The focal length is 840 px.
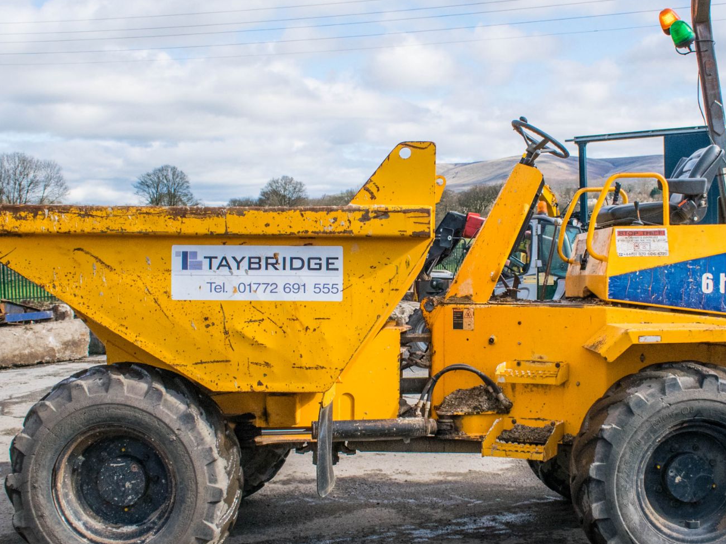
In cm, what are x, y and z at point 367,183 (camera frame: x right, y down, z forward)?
(2, -46, 433)

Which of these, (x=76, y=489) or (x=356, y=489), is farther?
(x=356, y=489)

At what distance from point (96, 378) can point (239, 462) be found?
2.70 ft

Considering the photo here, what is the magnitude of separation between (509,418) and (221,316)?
5.31ft

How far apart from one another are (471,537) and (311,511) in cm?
114

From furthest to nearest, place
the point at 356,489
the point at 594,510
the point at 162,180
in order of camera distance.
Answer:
1. the point at 162,180
2. the point at 356,489
3. the point at 594,510

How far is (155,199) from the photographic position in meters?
18.7

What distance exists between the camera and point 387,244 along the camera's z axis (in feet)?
13.3

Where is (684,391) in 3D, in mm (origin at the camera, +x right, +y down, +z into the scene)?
(1529, 567, 3906)

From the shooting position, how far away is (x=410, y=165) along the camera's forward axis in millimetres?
4330

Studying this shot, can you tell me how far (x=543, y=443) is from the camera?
433cm

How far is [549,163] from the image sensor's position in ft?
18.9

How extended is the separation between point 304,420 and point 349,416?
0.25 meters

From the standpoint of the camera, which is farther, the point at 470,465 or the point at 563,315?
the point at 470,465

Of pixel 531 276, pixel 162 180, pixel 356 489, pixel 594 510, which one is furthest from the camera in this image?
pixel 162 180

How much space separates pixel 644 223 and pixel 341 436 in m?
2.00

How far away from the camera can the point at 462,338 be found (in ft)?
14.8

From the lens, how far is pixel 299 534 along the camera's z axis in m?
4.95

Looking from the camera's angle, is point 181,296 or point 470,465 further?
point 470,465

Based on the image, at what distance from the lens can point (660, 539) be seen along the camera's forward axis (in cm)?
388

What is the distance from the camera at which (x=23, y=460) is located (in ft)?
13.4

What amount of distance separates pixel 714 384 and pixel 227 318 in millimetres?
2365

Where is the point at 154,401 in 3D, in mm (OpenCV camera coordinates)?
(-998, 624, 4062)
